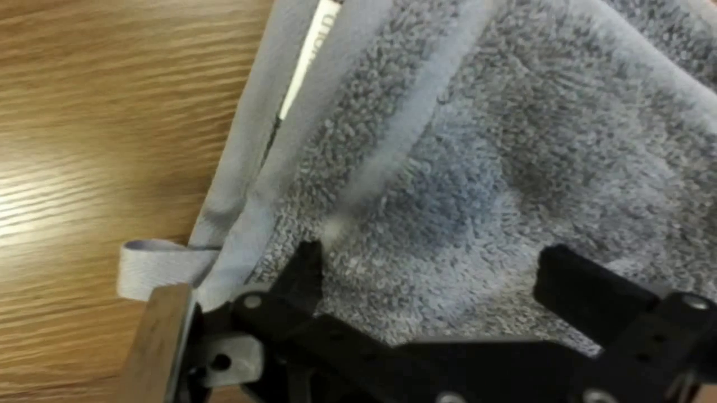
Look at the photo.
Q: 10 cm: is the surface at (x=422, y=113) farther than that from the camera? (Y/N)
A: Y
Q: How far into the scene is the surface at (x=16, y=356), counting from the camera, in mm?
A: Depth: 191 mm.
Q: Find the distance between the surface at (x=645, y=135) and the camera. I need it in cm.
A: Somewhere near 15.3 cm.
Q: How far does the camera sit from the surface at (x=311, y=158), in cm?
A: About 15.1 cm from the camera.
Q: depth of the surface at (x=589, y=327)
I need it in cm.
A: It's roughly 12.9 cm from the lens.
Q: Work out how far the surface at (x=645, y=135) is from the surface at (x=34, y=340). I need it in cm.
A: Close to 27.2 cm.
